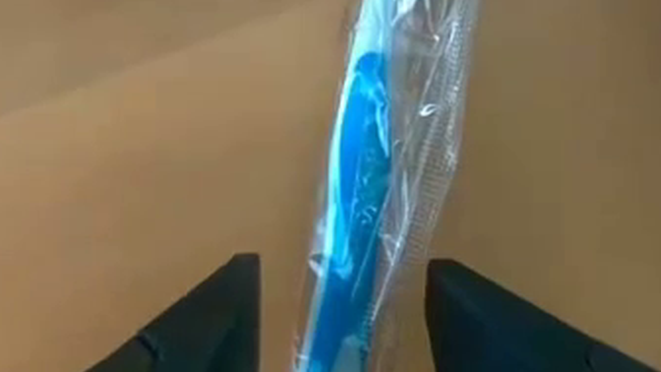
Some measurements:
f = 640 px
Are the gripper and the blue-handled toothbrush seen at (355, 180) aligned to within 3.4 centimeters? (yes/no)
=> Yes.
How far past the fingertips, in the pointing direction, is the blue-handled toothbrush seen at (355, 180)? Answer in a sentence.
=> Only counting the approach direction, the blue-handled toothbrush seen at (355, 180) is forward of the fingertip plane by 14 millimeters.
